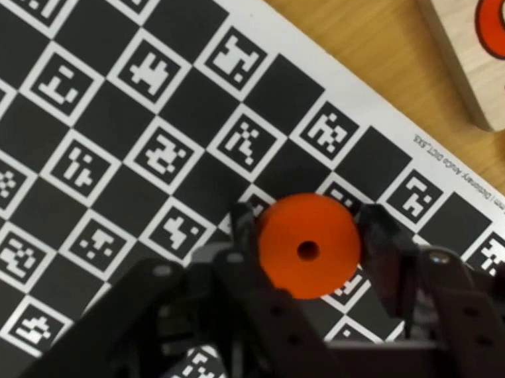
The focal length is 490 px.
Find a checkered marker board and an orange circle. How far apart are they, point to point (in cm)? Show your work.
Checkered marker board: at (75, 94), depth ≈ 15.7 cm
Orange circle: at (311, 243), depth ≈ 17.0 cm
Gap across the image ≈ 9.3 cm
Depth gap = 17.0 - 15.7 = 1.3 cm
Straight-line distance = sqrt(gap across the image^2 + depth gap^2) = sqrt(9.3^2 + 1.3^2) = 9.4 cm
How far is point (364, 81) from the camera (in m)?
0.167
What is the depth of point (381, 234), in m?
0.145
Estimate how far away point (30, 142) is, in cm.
16.0
